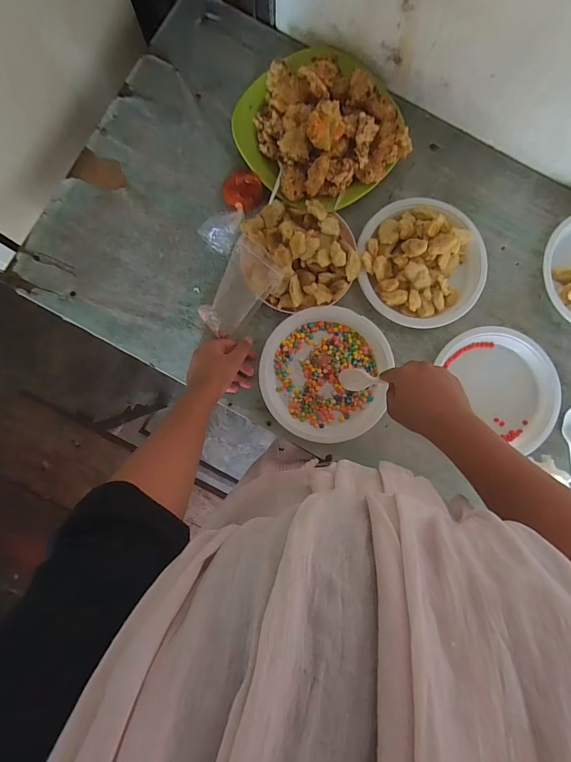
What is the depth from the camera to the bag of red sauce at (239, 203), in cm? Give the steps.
Edges: (254, 174), (208, 246)
Physical span across the view ≈ 13.5 cm
Span in pixels = √((254 - 208)² + (246 - 174)²) = 85 px
Focal length ≈ 370 px
Depth = focal length · physical span / span in pixels = 370 · 13.5 / 85 = 58.8 cm
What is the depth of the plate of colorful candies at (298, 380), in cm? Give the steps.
Edges: (326, 306), (326, 444)
Physical span across the view ≈ 21.5 cm
Span in pixels = 444 - 306 = 138 px
Depth = focal length · physical span / span in pixels = 370 · 21.5 / 138 = 57.6 cm
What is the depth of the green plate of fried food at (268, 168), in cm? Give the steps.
Edges: (264, 72), (368, 194)
Physical span across the view ≈ 24.7 cm
Span in pixels = √((368 - 264)² + (194 - 72)²) = 160 px
Depth = focal length · physical span / span in pixels = 370 · 24.7 / 160 = 57.1 cm
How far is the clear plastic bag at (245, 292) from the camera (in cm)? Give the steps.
Edges: (265, 252), (210, 330)
Physical span across the view ≈ 14.4 cm
Span in pixels = √((265 - 210)² + (330 - 252)²) = 95 px
Depth = focal length · physical span / span in pixels = 370 · 14.4 / 95 = 56.1 cm
